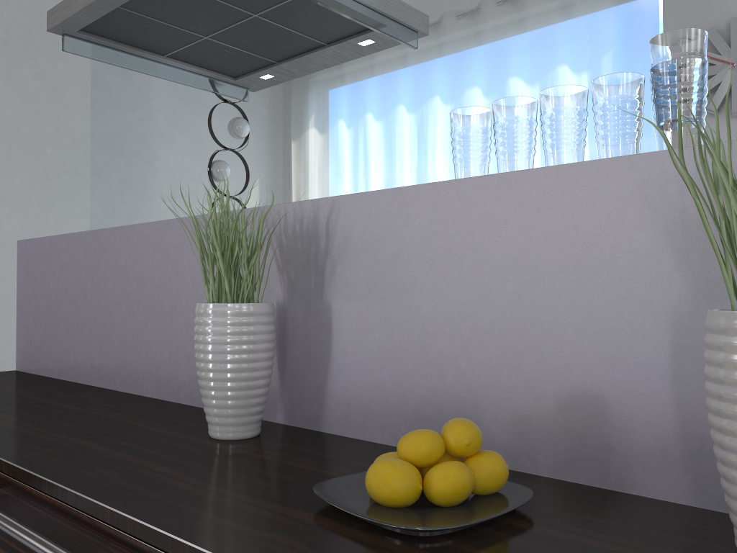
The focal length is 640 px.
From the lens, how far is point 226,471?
95cm

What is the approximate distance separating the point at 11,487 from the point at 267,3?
1608 mm

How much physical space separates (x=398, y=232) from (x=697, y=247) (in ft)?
1.56

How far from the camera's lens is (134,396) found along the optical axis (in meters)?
1.63

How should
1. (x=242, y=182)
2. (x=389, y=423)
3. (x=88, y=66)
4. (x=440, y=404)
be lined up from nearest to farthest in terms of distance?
1. (x=440, y=404)
2. (x=389, y=423)
3. (x=88, y=66)
4. (x=242, y=182)

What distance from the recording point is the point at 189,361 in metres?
1.51

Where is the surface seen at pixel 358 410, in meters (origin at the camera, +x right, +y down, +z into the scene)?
(-0.02, 0.24, 1.16)

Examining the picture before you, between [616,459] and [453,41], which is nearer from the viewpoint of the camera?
[616,459]

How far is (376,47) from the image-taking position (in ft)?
7.82

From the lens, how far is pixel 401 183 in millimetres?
4880

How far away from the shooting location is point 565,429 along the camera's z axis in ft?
2.95

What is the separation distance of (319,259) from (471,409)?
42cm

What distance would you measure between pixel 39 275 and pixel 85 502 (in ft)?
4.78

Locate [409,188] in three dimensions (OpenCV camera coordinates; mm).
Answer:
(70, -150, 1086)

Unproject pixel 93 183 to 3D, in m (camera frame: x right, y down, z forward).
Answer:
(-1.94, -0.66, 4.52)

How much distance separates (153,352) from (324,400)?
61cm

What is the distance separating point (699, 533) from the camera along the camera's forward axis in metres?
0.70

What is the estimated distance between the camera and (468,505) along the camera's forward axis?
75 centimetres

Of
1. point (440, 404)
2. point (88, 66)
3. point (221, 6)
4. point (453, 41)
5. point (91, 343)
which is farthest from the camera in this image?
point (453, 41)

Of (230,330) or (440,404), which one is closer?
(440,404)

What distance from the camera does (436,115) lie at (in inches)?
185

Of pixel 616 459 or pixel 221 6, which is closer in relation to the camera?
pixel 616 459

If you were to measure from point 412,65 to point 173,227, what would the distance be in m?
3.60
